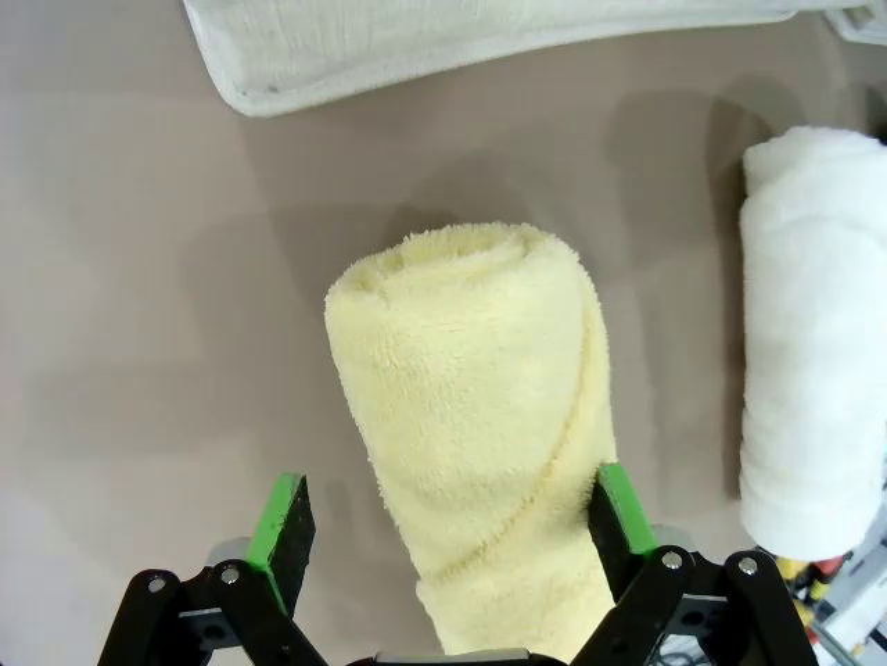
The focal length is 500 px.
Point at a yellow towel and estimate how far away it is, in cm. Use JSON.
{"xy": [478, 418], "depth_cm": 12.4}
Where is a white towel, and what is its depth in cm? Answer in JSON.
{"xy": [817, 319], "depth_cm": 16.1}
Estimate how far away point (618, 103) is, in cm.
18.0
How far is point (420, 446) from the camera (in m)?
0.13
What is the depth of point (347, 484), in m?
0.20
